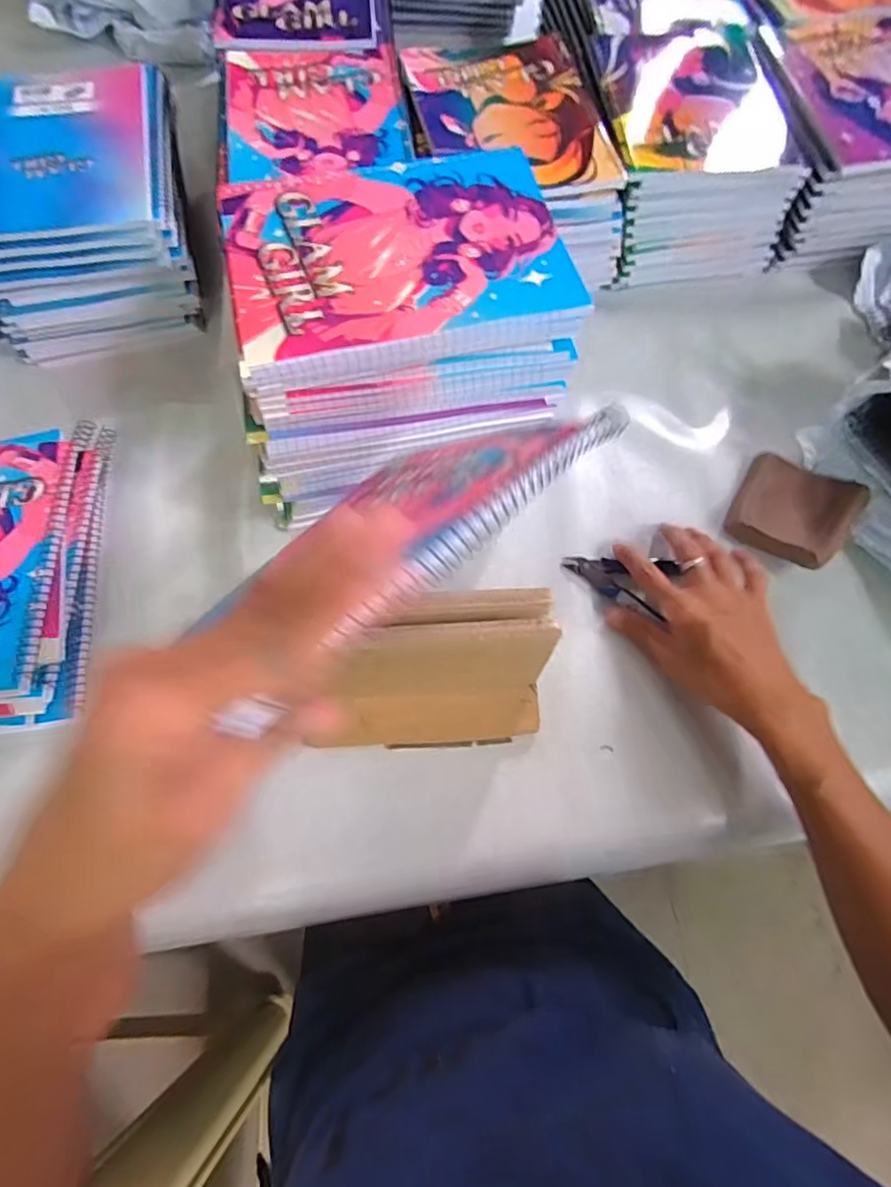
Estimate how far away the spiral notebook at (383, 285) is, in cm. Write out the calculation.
Endpoints: (229, 294), (565, 246)
Actual size ~ 20.5 cm
Size in pixels = sqrt((565 - 229)**2 + (294 - 246)**2) = 339 px
Focal length ~ 580 px
Depth = focal length * actual size / size in pixels = 580 * 20.5 / 339 = 35.1 cm
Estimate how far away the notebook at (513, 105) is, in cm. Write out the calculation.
Endpoints: (401, 53), (623, 186)
Actual size ~ 22.1 cm
Size in pixels = sqrt((623 - 401)**2 + (186 - 53)**2) = 259 px
Depth = focal length * actual size / size in pixels = 580 * 22.1 / 259 = 49.5 cm
